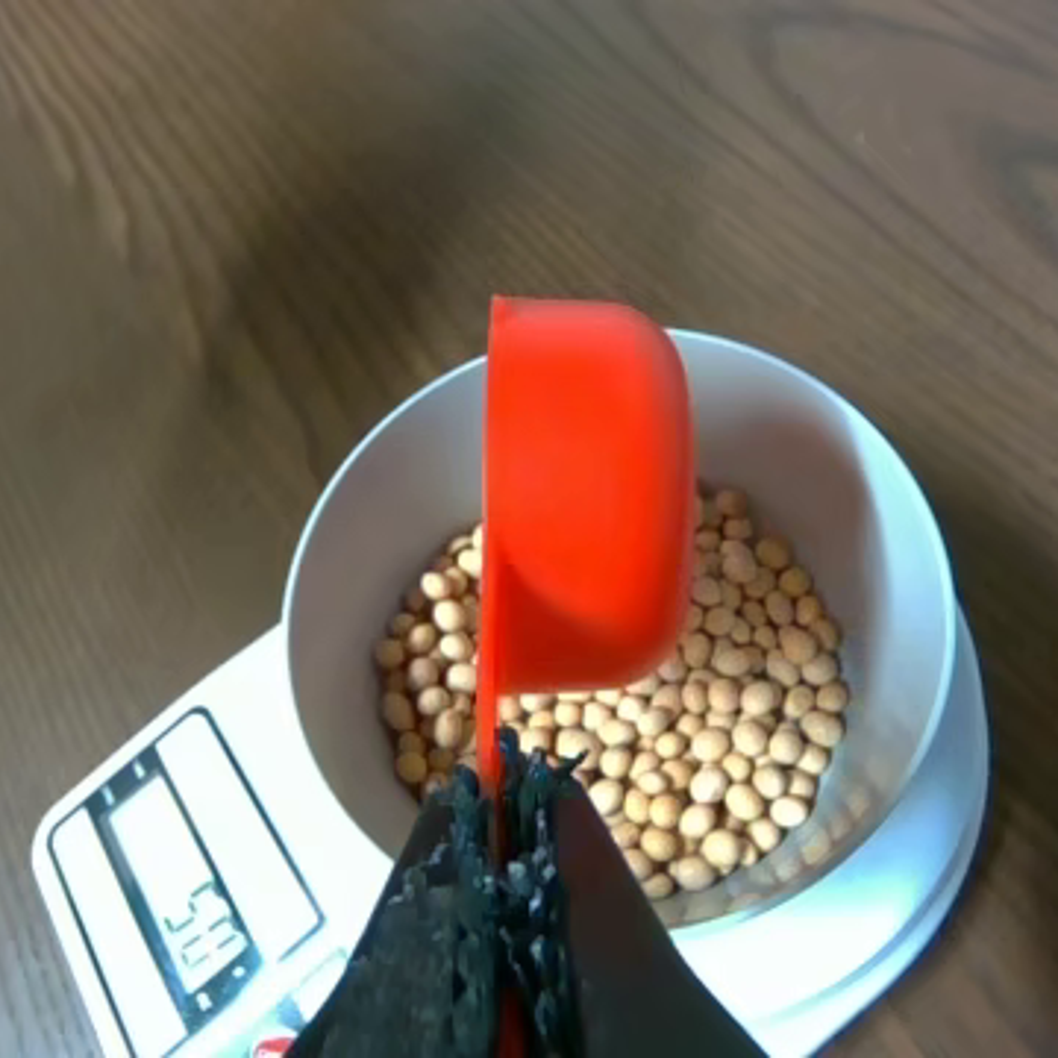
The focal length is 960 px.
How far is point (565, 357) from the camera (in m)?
0.133
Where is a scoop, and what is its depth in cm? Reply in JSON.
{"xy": [589, 454], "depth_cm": 12.8}
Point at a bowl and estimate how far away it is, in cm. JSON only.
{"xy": [792, 445], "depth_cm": 19.3}
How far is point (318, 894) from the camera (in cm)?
22.0
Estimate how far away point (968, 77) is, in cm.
33.0
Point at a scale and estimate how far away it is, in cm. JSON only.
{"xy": [210, 868], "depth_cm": 23.2}
